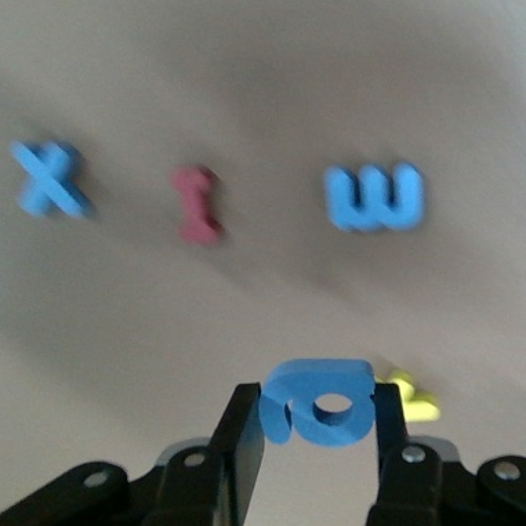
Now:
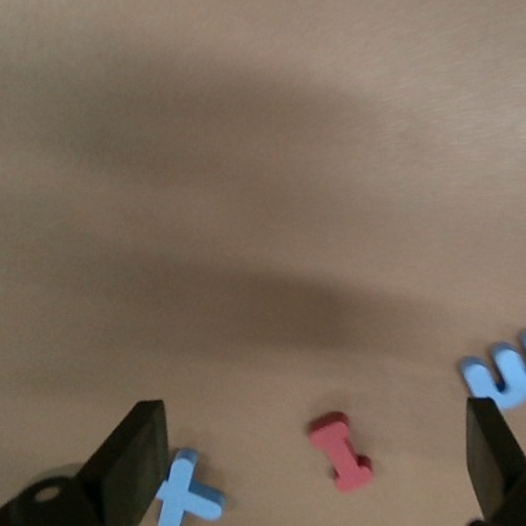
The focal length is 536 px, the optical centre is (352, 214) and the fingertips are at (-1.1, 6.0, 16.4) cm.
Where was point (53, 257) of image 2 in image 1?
out of view
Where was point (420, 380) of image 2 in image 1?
[286, 169]
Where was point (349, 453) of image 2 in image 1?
[203, 209]
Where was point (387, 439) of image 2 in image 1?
[242, 215]
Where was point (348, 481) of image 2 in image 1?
[189, 232]
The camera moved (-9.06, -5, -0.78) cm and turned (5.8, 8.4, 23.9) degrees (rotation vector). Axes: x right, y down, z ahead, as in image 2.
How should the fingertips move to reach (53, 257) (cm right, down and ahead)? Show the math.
Match in image 1: out of view, so can't triangulate
Depth by eye ≈ 21.4 cm
Right of the camera ≈ -12.1 cm
Down from the camera ≈ 1.7 cm
From the fingertips = (right, down, depth) - fingertips = (-12.1, 1.7, 21.4) - (-1.1, 6.0, 16.4) = (-11.0, -4.3, 5.0) cm
If I closed now, would that point be between the fingertips? no
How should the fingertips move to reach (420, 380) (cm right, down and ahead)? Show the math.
Match in image 1: (286, 169)
Lens distortion: small
Corrected for the turn = (286, 169) rotated by (-5.8, -8.4, -23.9) degrees = (205, 269)
Disparity in x = 205 - 420 = -215 px
Pixels from centre = 205 - 352 = -147 px
Depth = (focal length · move right - pixels from centre · move ahead) / disparity = (536 · (-9.06) - (-147) · (-0.78)) / (-215) = (-4856.16 - 114.66) / (-215) = -4970.82 / (-215) = 23.1 cm
Right of the camera = (x - centre x) · depth / focal length = (420 - 352) · 23.1 / 536 = 2.9 cm
Down from the camera = (y - centre y) · depth / focal length = (380 - 214) · 23.1 / 536 = 7.2 cm
From the fingertips = (right, down, depth) - fingertips = (2.9, 7.2, 23.1) - (-1.1, 6.0, 16.4) = (4.0, 1.2, 6.7) cm
If I closed now, would that point be between the fingertips? no
